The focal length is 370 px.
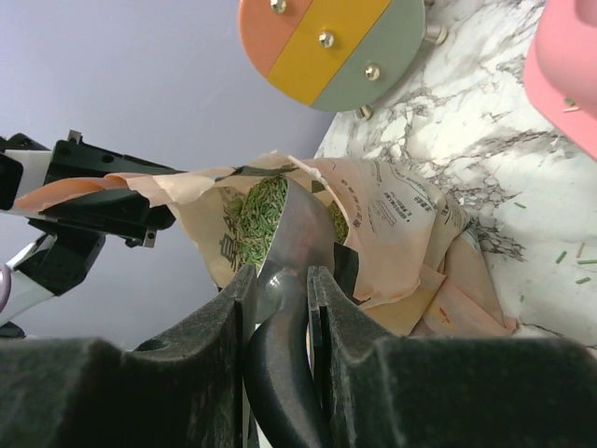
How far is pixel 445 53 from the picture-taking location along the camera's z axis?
46.9cm

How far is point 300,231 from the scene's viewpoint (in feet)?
0.552

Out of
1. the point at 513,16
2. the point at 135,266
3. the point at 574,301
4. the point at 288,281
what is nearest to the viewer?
the point at 288,281

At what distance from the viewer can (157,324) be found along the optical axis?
86.3 centimetres

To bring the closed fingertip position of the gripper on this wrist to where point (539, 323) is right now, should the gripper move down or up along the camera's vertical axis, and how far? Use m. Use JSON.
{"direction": "down", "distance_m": 0.045}

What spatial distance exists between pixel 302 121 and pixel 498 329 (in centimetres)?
61.4

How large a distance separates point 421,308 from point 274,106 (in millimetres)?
590

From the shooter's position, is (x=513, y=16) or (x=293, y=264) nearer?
(x=293, y=264)

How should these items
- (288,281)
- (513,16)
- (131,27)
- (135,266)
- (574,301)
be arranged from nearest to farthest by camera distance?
(288,281), (574,301), (513,16), (131,27), (135,266)

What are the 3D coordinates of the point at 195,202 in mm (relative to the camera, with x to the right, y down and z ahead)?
(-65, -15, 227)

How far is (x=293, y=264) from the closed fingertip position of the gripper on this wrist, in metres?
0.010

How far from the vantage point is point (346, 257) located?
7.46 inches

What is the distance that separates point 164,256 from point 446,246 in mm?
684

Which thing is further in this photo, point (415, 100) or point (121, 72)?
point (121, 72)

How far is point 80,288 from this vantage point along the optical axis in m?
0.798

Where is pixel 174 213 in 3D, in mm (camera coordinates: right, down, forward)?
(-76, -8, 223)

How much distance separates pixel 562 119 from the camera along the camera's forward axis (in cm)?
18.2

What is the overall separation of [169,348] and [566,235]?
265 mm

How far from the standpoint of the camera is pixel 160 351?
6.9cm

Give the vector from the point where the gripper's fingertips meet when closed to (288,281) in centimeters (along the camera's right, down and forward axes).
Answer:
(0.2, 0.3, -0.8)

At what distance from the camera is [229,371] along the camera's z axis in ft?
0.267

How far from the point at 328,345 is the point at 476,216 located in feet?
0.914

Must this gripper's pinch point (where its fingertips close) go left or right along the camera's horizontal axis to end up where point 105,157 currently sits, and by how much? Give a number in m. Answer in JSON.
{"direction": "left", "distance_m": 0.155}

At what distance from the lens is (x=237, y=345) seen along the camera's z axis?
0.302 ft

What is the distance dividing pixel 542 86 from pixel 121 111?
70.5cm

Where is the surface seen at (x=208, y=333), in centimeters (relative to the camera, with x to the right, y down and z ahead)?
(-2.0, 2.4, 8.1)
